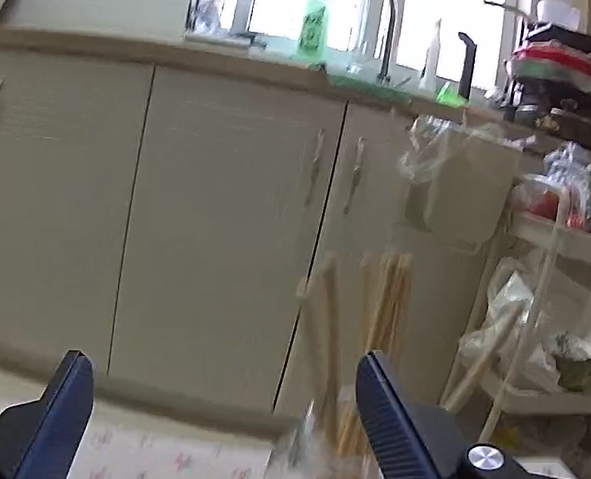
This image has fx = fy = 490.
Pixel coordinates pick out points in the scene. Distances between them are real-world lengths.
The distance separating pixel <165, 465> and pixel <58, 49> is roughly 86 centimetres.
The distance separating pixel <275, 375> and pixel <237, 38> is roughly 101 centimetres.
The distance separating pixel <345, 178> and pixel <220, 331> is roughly 40 centimetres.
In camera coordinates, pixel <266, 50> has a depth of 145 centimetres.
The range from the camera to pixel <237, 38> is 144 centimetres.
